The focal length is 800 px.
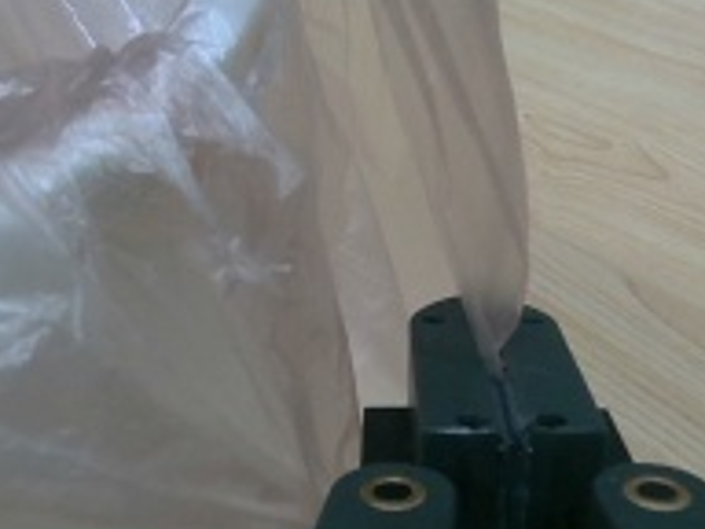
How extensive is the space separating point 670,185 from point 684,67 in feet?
0.232

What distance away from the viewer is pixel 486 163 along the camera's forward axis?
10.6 cm

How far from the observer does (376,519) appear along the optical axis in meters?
0.066

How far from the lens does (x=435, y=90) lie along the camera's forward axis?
0.106 metres

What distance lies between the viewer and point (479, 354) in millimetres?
98

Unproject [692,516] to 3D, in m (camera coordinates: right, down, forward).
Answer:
(0.029, 0.021, 0.064)

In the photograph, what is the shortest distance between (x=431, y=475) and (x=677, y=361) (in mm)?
177

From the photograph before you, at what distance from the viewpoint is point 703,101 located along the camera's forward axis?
0.993 feet

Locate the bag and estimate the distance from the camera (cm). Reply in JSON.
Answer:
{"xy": [457, 148], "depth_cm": 10.7}

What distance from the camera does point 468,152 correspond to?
106 mm

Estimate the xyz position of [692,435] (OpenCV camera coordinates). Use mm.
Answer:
(93, 47, 210)

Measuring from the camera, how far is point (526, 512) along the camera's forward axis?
0.252 feet

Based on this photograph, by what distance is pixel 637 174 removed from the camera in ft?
0.919

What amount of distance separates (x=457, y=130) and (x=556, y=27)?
0.268 metres

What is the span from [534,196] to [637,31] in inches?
4.39
